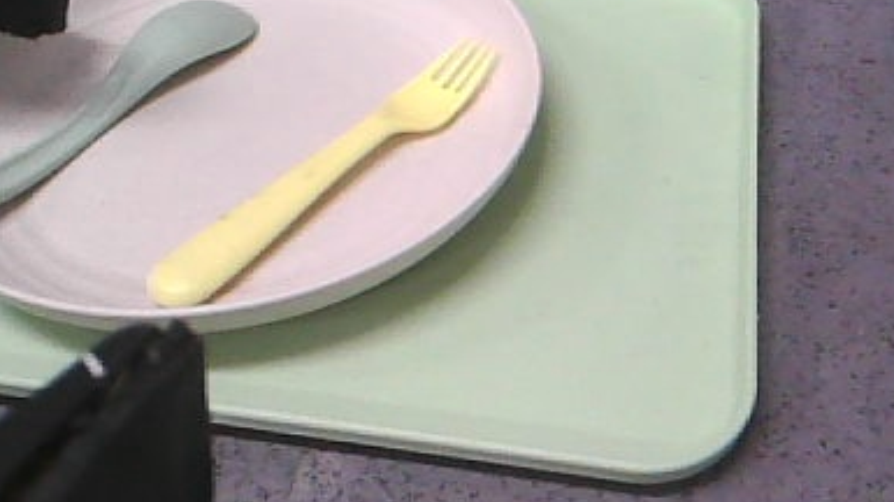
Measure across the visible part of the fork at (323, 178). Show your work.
True span ≈ 16.0 cm
Edges: (154, 301), (494, 54)
Span in pixels = √((494 − 154)² + (301 − 54)²) = 420 px
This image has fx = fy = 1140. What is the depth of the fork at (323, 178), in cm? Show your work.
Distance = focal length × true span / span in pixels = 1140 × 16.0 / 420 = 43.4 cm
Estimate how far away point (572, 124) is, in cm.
44.2
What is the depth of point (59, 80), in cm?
44.6
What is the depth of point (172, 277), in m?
0.369
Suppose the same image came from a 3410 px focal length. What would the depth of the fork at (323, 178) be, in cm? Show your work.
Distance = focal length × true span / span in pixels = 3410 × 16.0 / 420 = 129.9 cm
